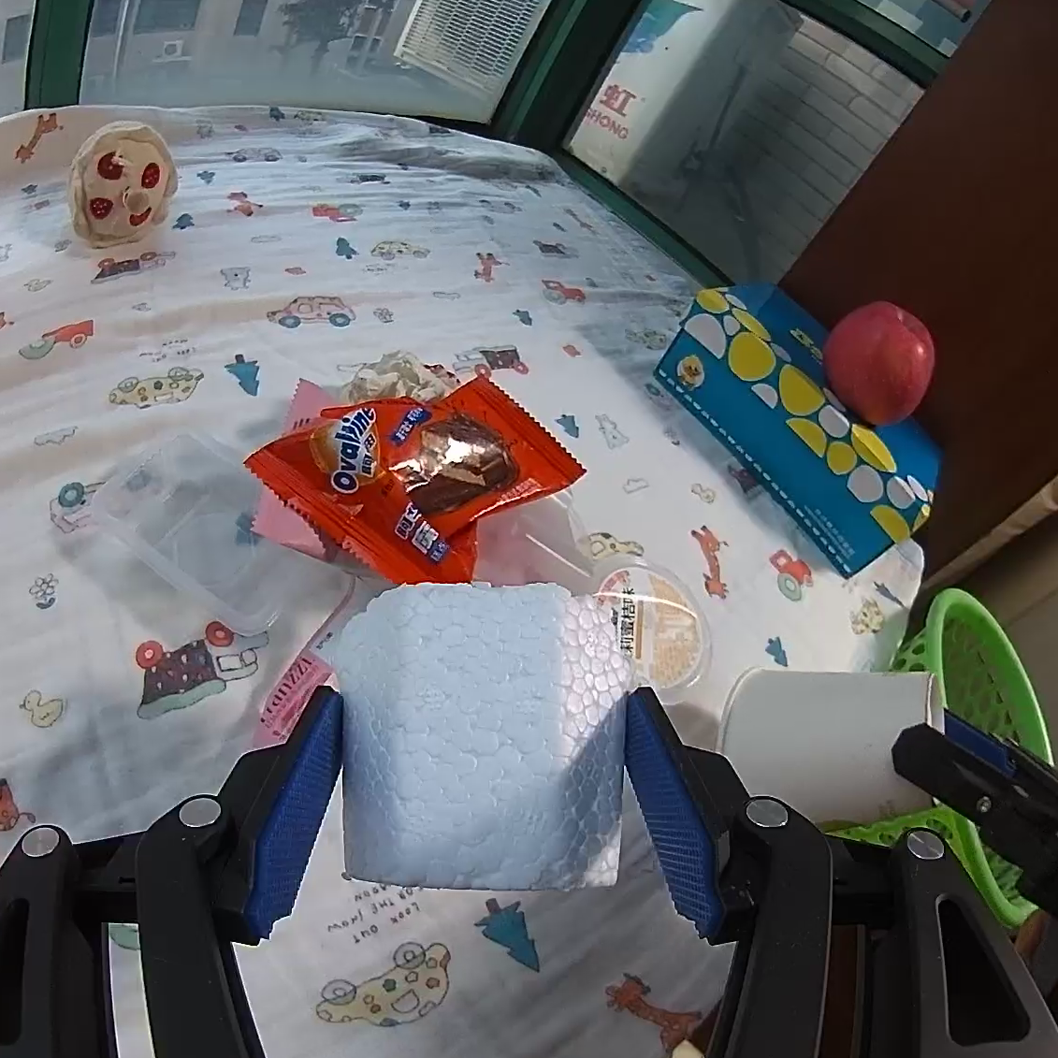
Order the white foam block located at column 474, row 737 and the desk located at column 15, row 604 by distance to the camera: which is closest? It's the white foam block.
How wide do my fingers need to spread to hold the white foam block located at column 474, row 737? Approximately 5.7 centimetres.
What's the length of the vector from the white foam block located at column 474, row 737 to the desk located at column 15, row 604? I'd say 19.6 centimetres.
